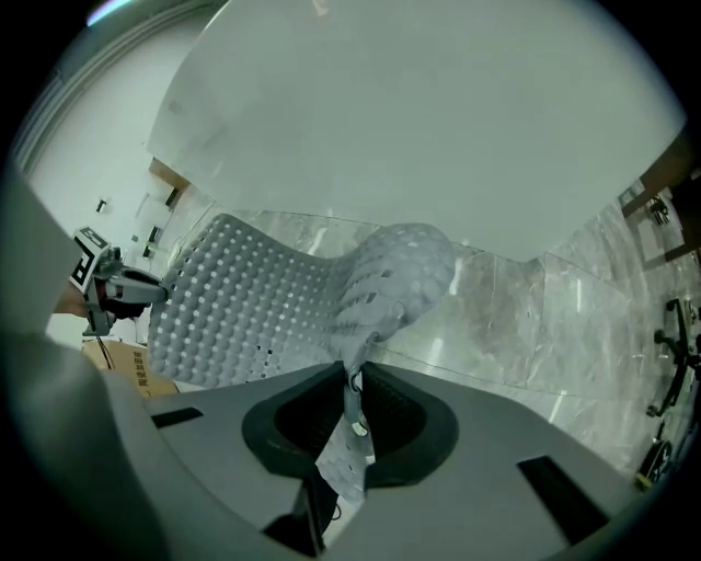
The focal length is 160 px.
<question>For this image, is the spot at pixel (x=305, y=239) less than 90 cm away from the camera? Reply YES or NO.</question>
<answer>YES</answer>
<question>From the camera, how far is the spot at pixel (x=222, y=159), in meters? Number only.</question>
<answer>0.343</answer>
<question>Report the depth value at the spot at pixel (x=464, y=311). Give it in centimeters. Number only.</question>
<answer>36.7</answer>
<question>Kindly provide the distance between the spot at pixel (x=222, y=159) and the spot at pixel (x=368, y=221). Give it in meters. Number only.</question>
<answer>0.490</answer>
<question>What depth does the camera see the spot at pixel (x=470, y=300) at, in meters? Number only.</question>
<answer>0.369</answer>
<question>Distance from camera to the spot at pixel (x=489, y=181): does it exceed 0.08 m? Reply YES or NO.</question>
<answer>YES</answer>
